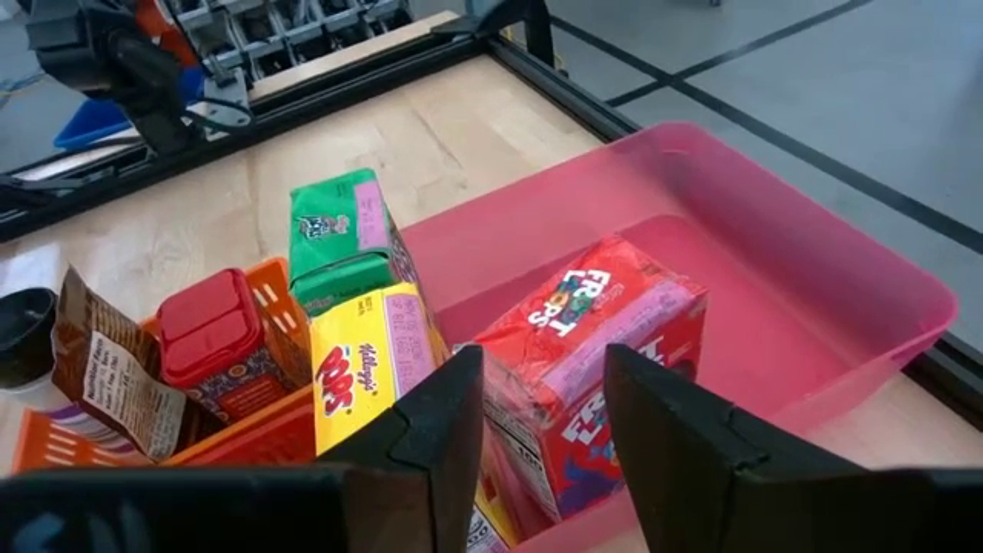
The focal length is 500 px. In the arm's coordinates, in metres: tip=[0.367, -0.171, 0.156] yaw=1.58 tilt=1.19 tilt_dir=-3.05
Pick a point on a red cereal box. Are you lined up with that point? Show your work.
Red cereal box: pixel (616, 300)
Where the gripper would land if it went straight down: (577, 519)
Error right in the image ≈ 0.021 m
Error up in the image ≈ 0.040 m
Image right, in the arm's axes = (cos(yaw), sin(yaw)) = (cos(1.58), sin(1.58)) = (-0.009, 1.000)
Image up, in the arm's axes = (-sin(yaw), cos(yaw)) = (-1.000, -0.009)
Move = error right × image right + error up × image up = 0.021 × (-0.009, 1.000) + 0.040 × (-1.000, -0.009) = (-0.040, 0.021) m
Goal = tip + move = (0.367, -0.171) + (-0.040, 0.021) = (0.327, -0.150) m
Distance to move = √((-0.040)² + 0.021²) = 0.045 m
Lined up (within 0.02 m)? 0.045 ≥ 0.02, so no
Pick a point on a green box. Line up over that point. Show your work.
Green box: pixel (349, 258)
Where the gripper would land if it went straight down: (577, 519)
Error right in the image ≈ -0.073 m
Error up in the image ≈ 0.080 m
Image right, in the arm's axes = (cos(yaw), sin(yaw)) = (cos(1.58), sin(1.58)) = (-0.009, 1.000)
Image up, in the arm's axes = (-sin(yaw), cos(yaw)) = (-1.000, -0.009)
Move = error right × image right + error up × image up = -0.073 × (-0.009, 1.000) + 0.080 × (-1.000, -0.009) = (-0.079, -0.074) m
Goal = tip + move = (0.367, -0.171) + (-0.079, -0.074) = (0.288, -0.245) m
Distance to move = √((-0.079)² + (-0.074)²) = 0.108 m
Already lined up (within 0.02 m)? 0.108 ≥ 0.02, so no
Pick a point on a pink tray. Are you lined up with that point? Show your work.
Pink tray: pixel (827, 309)
Where the gripper would land if it went straight down: (577, 519)
Error right in the image ≈ 0.140 m
Error up in the image ≈ 0.114 m
Image right, in the arm's axes = (cos(yaw), sin(yaw)) = (cos(1.58), sin(1.58)) = (-0.009, 1.000)
Image up, in the arm's axes = (-sin(yaw), cos(yaw)) = (-1.000, -0.009)
Move = error right × image right + error up × image up = 0.140 × (-0.009, 1.000) + 0.114 × (-1.000, -0.009) = (-0.115, 0.139) m
Goal = tip + move = (0.367, -0.171) + (-0.115, 0.139) = (0.252, -0.032) m
Distance to move = √((-0.115)² + 0.139²) = 0.180 m
Lined up (within 0.02 m)? 0.180 ≥ 0.02, so no
